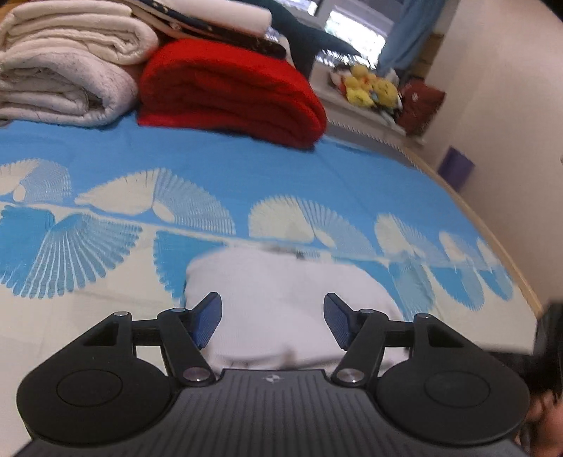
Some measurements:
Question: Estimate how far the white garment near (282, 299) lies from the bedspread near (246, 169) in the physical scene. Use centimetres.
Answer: 42.5 cm

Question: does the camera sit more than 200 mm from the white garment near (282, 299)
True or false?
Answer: true

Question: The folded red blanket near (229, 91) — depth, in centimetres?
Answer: 60.4 cm

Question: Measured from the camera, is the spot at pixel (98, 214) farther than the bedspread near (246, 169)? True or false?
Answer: false

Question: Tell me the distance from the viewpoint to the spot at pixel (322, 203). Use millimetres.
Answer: 604 mm

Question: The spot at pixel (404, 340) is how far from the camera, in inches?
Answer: 3.3 in

